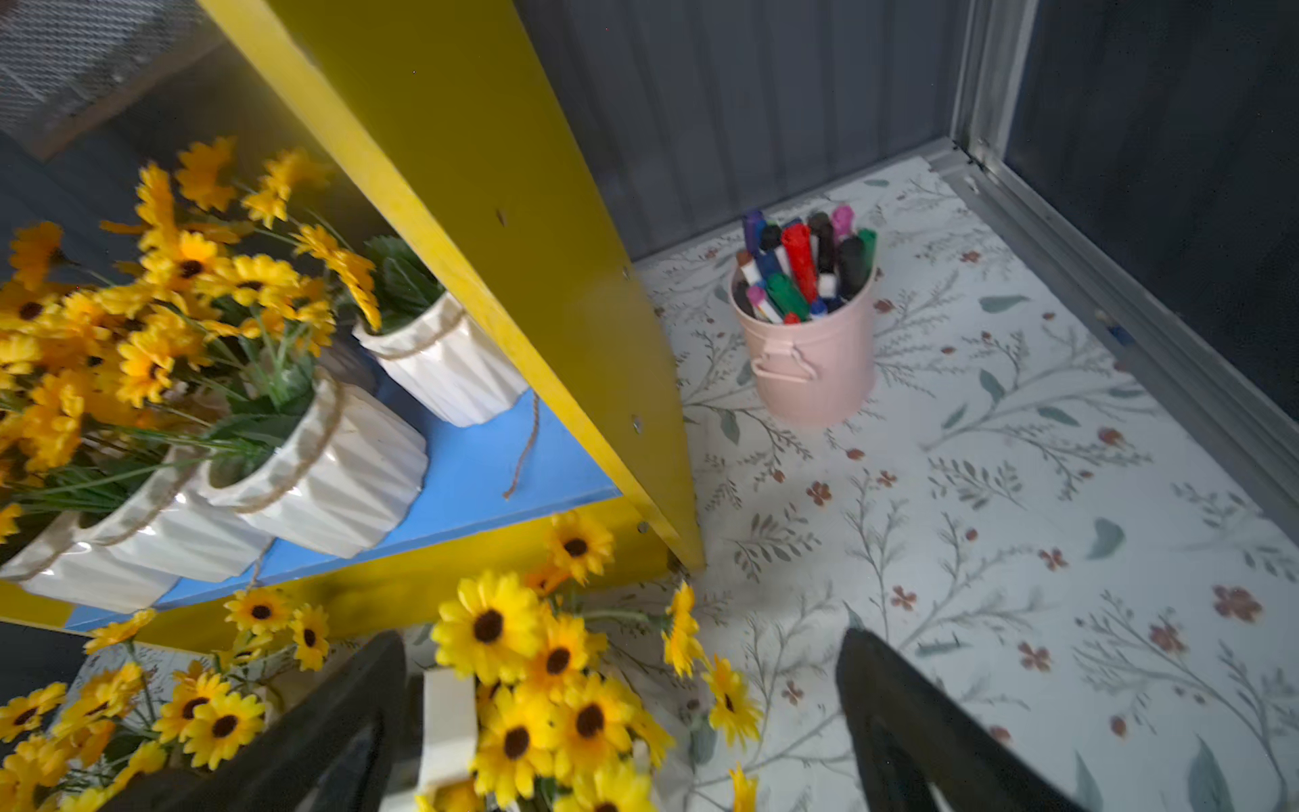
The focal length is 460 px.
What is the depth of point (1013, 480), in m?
0.299
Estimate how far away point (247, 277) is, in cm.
20.8
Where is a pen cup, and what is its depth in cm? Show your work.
Pixel: (814, 359)
Edge pixels: (752, 367), (873, 346)
Size in the image = sqrt((873 - 752)^2 + (367 - 346)^2) = 123 px
Real size ≈ 8.5 cm
Distance = focal length * real size / size in the image = 460 * 8.5 / 123 = 31.8 cm
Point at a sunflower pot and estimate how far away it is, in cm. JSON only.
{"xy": [331, 492], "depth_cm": 25.1}
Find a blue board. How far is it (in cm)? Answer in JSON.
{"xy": [462, 505], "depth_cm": 27.7}
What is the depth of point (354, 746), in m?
0.080
